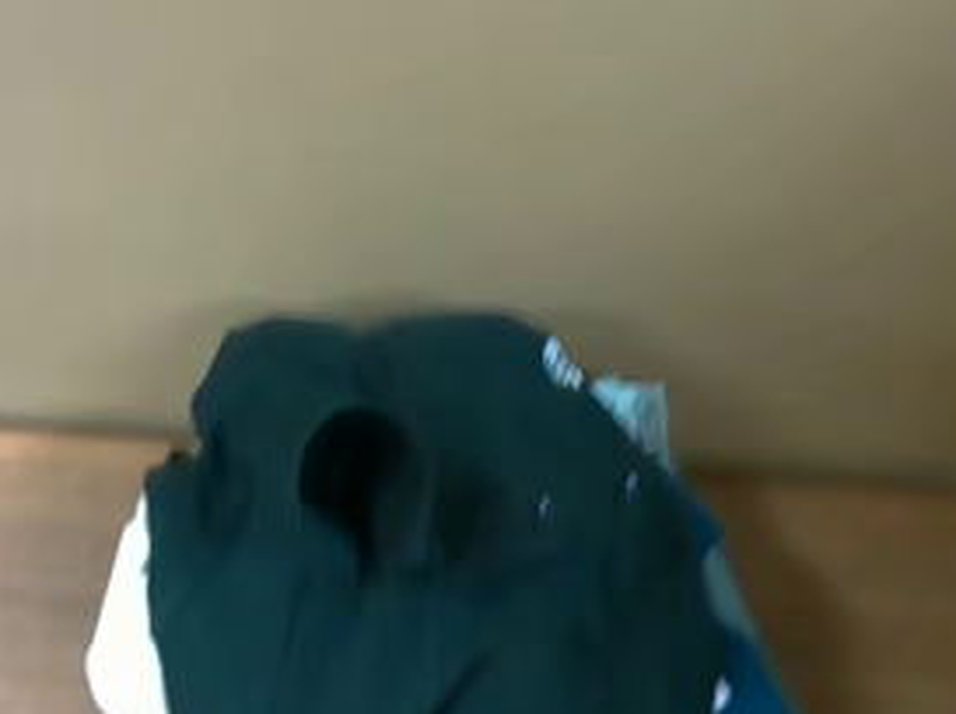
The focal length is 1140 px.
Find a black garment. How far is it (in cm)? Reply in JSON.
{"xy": [435, 635], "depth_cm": 41.9}
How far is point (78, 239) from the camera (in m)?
0.510
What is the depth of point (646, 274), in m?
0.546
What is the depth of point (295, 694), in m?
0.410
